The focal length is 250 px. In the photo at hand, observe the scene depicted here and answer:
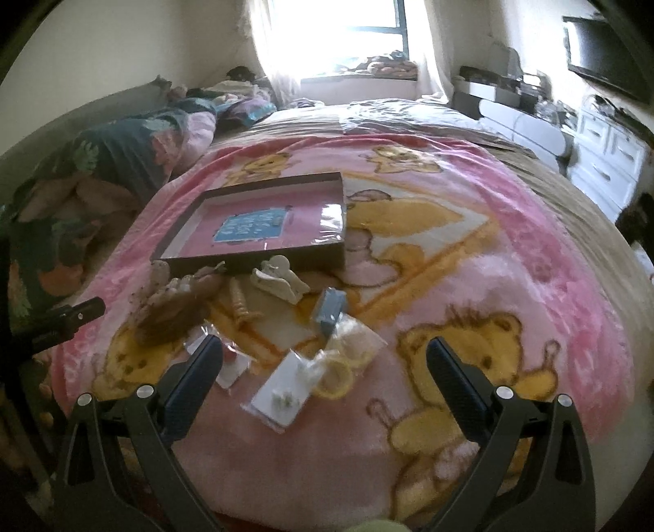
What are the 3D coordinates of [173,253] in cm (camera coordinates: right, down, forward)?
(-26.3, -2.8, 38.2)

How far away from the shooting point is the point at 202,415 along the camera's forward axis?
0.185 m

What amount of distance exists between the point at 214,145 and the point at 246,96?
1296 millimetres

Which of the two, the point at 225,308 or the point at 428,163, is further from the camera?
the point at 428,163

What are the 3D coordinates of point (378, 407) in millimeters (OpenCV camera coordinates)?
(46, 116, 185)

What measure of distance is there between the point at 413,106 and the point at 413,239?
4.719 feet

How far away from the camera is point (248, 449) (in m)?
0.166

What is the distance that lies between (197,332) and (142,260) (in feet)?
0.891

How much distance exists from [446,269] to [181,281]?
347 mm

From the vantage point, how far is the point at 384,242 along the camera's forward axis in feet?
1.138

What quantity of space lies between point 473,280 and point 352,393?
0.201m

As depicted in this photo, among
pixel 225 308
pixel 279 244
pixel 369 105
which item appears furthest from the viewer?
pixel 369 105

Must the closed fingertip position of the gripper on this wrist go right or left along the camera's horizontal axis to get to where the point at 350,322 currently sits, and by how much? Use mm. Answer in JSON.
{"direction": "right", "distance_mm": 22}

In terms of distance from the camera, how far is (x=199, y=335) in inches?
9.92

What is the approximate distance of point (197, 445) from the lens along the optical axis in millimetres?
167

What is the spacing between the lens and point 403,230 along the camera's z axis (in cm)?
36.1

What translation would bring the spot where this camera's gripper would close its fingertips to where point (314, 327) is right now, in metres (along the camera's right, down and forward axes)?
(-0.011, 0.024, 0.125)

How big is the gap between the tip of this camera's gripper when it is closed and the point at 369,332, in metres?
0.105

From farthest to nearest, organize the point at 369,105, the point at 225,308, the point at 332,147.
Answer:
the point at 369,105
the point at 332,147
the point at 225,308

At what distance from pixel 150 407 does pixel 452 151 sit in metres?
0.798

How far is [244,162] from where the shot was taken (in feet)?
2.278

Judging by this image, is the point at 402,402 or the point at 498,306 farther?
the point at 498,306

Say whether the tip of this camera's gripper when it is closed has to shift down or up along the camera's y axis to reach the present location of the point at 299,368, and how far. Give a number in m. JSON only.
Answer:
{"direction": "down", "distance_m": 0.051}

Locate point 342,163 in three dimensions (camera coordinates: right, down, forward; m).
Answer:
(0.044, -0.258, 0.581)

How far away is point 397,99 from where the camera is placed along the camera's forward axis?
1452 millimetres

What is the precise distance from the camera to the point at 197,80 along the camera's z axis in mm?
1956

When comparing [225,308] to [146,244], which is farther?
[146,244]
